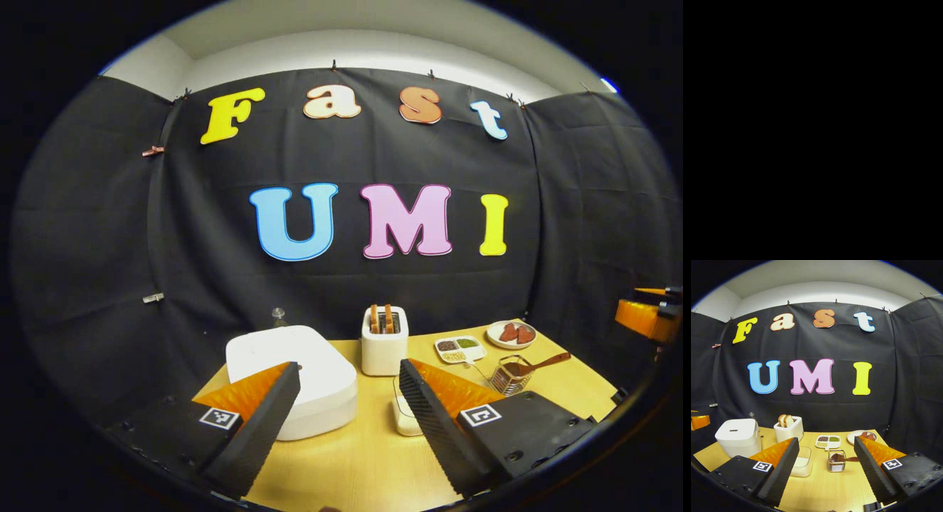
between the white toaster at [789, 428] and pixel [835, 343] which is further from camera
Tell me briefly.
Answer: Pixel [835, 343] is the more distant one.
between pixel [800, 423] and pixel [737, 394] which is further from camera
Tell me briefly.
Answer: Pixel [737, 394] is the more distant one.
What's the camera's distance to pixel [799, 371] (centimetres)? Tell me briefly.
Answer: Close to 90.0 centimetres.
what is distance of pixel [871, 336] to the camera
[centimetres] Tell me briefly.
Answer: 88.2 centimetres, roughly.
